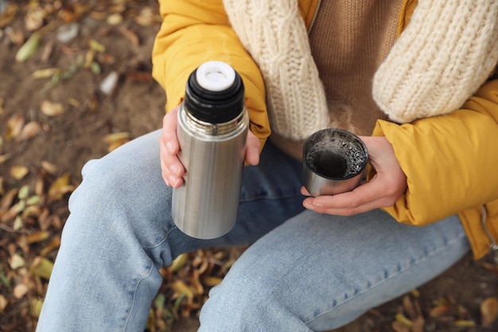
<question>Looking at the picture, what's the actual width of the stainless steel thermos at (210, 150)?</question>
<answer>6.7 cm</answer>
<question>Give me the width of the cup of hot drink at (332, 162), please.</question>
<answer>8.1 cm</answer>
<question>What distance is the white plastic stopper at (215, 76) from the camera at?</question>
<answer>81.2 cm</answer>
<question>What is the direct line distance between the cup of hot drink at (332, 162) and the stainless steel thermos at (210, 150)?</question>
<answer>18.7 cm</answer>
